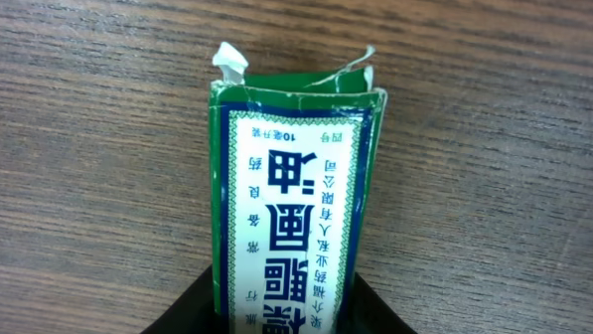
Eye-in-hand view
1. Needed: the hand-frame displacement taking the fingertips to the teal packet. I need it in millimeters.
Right by 3 mm / up by 53 mm / back by 17 mm
